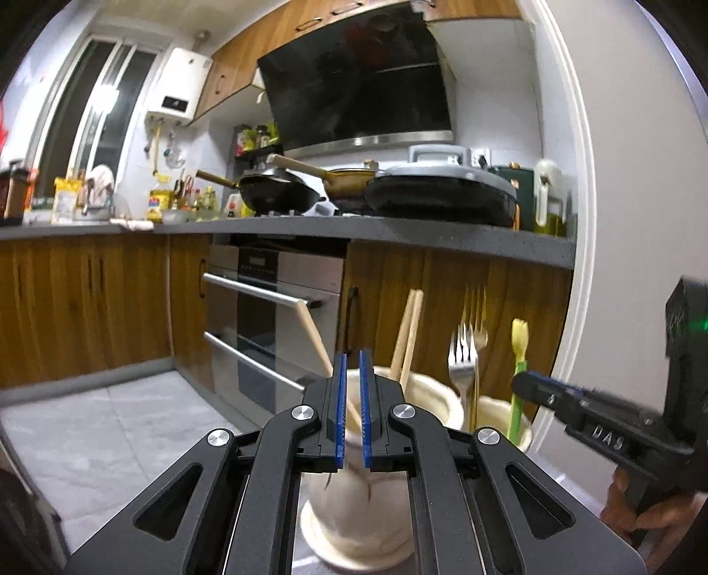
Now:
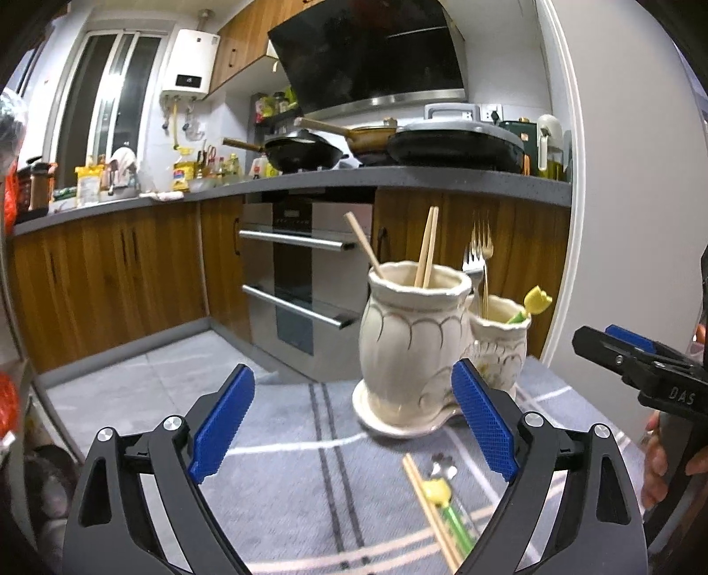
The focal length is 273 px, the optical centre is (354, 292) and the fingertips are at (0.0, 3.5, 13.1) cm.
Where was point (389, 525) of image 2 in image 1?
out of view
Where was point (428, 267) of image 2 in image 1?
[404, 374]
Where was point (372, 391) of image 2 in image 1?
[324, 525]
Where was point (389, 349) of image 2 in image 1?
[339, 502]
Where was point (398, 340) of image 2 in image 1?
[353, 494]
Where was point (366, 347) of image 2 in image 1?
[313, 491]
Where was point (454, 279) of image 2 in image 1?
[438, 398]
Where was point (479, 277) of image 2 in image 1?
[468, 374]
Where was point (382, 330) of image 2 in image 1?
[331, 482]
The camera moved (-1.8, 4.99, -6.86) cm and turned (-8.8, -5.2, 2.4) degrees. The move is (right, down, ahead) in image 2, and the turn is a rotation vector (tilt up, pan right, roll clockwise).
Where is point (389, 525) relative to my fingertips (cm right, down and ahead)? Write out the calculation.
In image 1: out of view, so can't triangulate
Depth ≈ 14.4 cm
Right of the camera ≈ 2.6 cm
Down from the camera ≈ 17.0 cm
From the fingertips = (right, down, depth) − fingertips = (2.6, 17.0, 14.4) − (0.0, 3.5, 13.1) = (2.6, 13.5, 1.3) cm
Is that point where the fingertips would close? no
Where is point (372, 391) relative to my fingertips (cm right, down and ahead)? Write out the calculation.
In image 1: (324, 525)
Lens distortion: too large to triangulate
Depth ≈ 22.9 cm
Right of the camera ≈ 1.6 cm
Down from the camera ≈ 8.7 cm
From the fingertips = (right, down, depth) − fingertips = (1.6, 8.7, 22.9) − (0.0, 3.5, 13.1) = (1.6, 5.2, 9.8) cm
Is that point where the fingertips would close? no
